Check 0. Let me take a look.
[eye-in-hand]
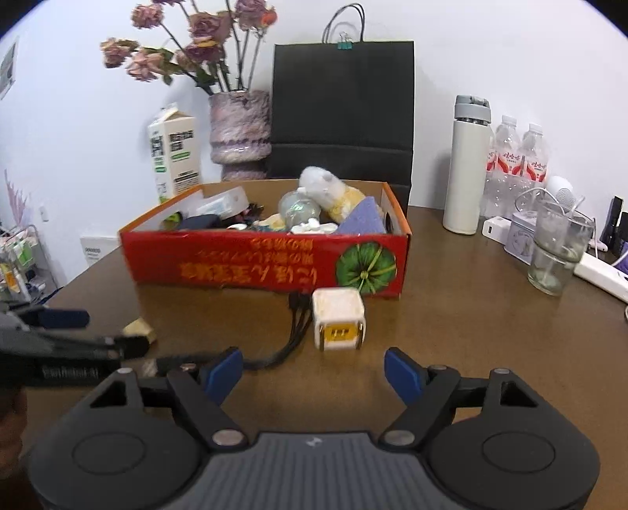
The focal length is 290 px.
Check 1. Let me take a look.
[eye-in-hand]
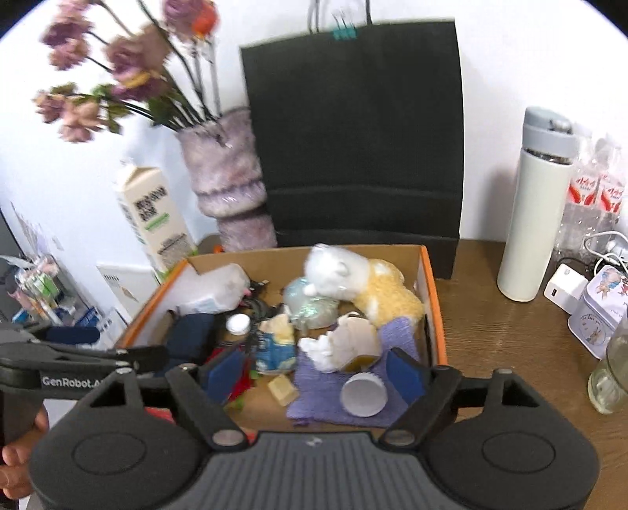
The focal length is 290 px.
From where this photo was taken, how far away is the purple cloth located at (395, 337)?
I'd estimate 0.251 metres.
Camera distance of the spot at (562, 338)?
0.252 metres, roughly.
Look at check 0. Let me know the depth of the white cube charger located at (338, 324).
The depth is 0.216 metres.
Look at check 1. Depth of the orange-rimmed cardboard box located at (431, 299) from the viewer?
0.255 metres.
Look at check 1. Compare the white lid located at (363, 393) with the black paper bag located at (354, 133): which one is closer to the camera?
The white lid is closer to the camera.
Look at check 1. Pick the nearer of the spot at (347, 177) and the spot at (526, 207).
The spot at (526, 207), by the look of it.
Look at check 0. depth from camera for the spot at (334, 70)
It's roughly 0.396 metres from the lens.
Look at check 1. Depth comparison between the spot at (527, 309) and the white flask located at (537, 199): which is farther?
The spot at (527, 309) is further away.
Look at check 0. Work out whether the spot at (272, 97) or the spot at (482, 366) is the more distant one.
The spot at (272, 97) is the farther one.
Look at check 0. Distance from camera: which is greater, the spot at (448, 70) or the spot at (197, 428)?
I think the spot at (448, 70).
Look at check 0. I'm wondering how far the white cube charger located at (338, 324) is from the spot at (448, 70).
approx 0.543 metres
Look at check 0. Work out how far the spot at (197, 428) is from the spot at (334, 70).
They're about 0.521 metres apart.
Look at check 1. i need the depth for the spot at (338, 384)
Estimated at 0.271 metres.
